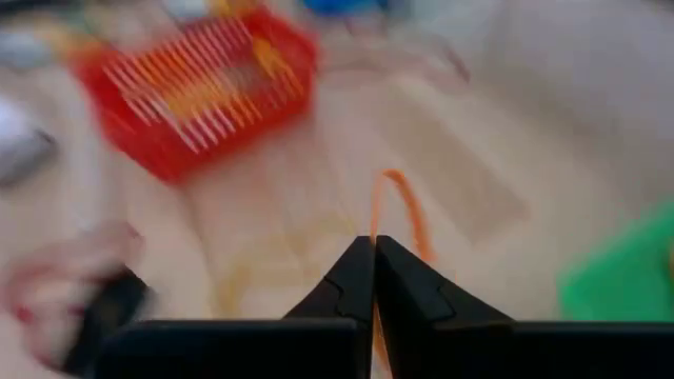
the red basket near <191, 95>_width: 5.9 in
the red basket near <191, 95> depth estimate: 11.9 in
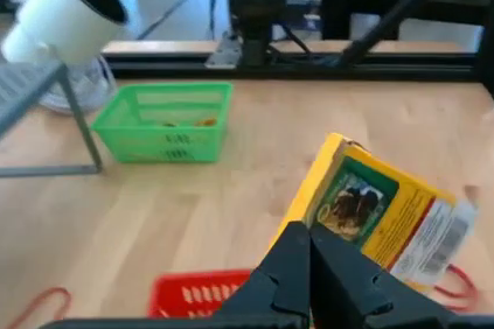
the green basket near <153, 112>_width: 6.1 in
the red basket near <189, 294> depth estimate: 10.4 in
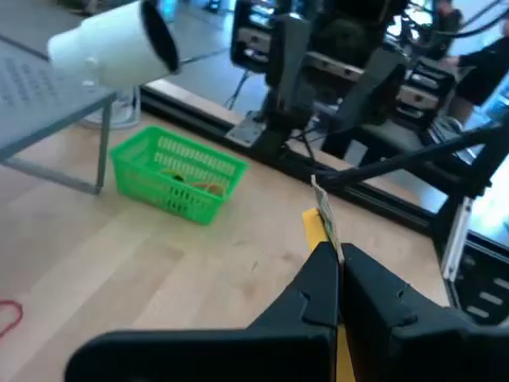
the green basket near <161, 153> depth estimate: 20.1 in
